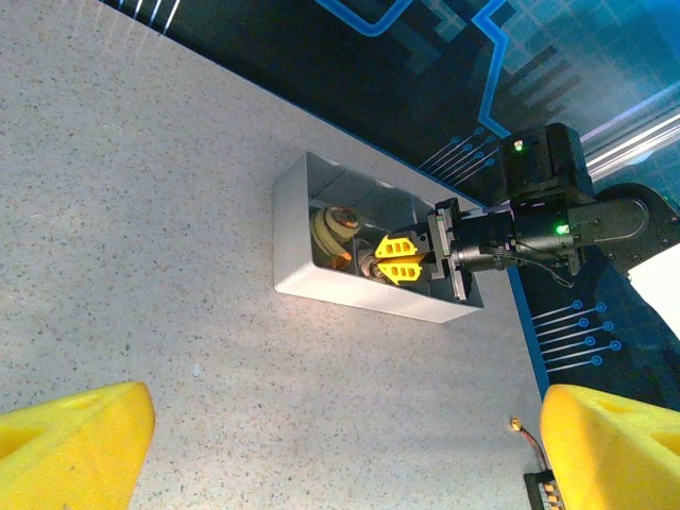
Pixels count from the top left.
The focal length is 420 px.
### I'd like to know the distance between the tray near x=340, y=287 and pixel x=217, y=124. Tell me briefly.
About 26.3 centimeters.

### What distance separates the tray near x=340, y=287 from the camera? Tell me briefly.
It's 47.8 centimeters away.

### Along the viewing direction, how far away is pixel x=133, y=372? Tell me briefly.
The depth is 35.0 centimeters.

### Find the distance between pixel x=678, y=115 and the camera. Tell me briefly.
Its depth is about 72.8 centimeters.

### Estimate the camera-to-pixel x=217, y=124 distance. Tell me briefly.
It's 52.9 centimeters away.

